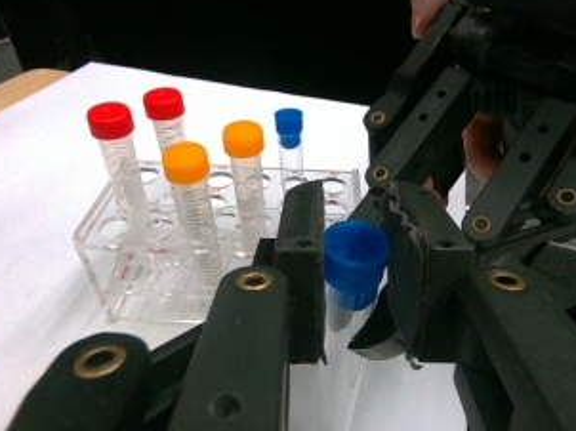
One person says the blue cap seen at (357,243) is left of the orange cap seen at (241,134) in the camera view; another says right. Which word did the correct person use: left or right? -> right
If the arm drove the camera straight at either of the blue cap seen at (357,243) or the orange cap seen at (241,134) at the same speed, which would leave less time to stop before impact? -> the blue cap
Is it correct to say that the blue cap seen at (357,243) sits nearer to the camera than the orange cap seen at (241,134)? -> yes
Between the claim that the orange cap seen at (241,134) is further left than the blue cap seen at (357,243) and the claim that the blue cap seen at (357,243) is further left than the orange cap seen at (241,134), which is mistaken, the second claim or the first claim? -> the second claim
